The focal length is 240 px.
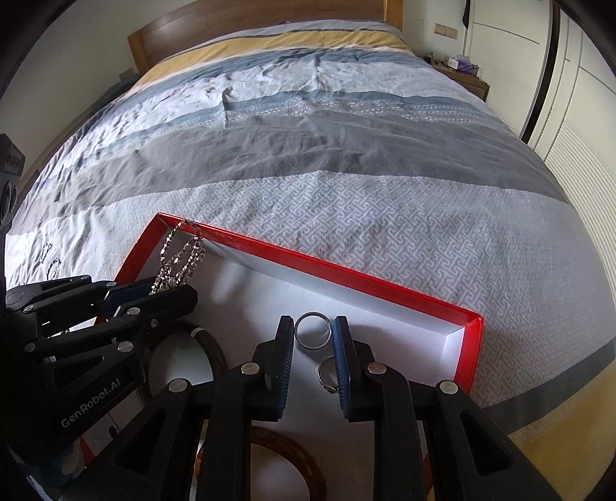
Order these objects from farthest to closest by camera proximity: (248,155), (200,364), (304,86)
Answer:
(304,86)
(248,155)
(200,364)

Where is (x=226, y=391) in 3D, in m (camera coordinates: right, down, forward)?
(-0.028, 0.041, 0.064)

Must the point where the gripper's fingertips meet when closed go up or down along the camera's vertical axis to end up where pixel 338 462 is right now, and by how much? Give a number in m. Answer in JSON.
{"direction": "down", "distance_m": 0.066}

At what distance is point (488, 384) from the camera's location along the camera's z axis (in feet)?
0.314

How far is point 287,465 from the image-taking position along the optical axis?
0.091 m

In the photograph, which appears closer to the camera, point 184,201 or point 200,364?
point 200,364

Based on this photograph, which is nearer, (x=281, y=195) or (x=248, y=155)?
(x=281, y=195)

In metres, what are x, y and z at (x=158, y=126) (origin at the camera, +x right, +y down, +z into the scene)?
(-0.315, -0.277, 0.346)

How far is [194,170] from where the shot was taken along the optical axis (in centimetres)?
21.6

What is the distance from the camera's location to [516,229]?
0.488 feet

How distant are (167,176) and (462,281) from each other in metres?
0.296

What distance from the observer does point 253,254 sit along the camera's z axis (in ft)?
0.414

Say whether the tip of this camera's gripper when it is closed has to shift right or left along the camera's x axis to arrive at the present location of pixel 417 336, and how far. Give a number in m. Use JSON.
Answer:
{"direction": "right", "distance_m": 0.056}

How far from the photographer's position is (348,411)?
6.5cm

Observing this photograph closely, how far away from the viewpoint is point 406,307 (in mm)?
106

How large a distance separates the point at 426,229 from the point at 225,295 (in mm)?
141

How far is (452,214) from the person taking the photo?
15.8 cm

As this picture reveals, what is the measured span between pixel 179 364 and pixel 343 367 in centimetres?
10.5

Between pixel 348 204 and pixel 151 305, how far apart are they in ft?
0.470

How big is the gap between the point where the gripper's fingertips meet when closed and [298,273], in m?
0.033

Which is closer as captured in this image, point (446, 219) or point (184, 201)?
point (446, 219)

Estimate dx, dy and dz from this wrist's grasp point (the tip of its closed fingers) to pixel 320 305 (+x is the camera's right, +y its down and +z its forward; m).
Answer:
(0.003, -0.013, 0.003)

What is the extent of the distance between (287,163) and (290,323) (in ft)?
0.481

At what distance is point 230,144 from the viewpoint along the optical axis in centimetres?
23.5

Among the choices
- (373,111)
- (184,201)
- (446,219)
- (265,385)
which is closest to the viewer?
(265,385)

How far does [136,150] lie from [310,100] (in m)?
0.307

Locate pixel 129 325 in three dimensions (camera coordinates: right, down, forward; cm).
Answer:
(-8.3, 2.9, 8.1)
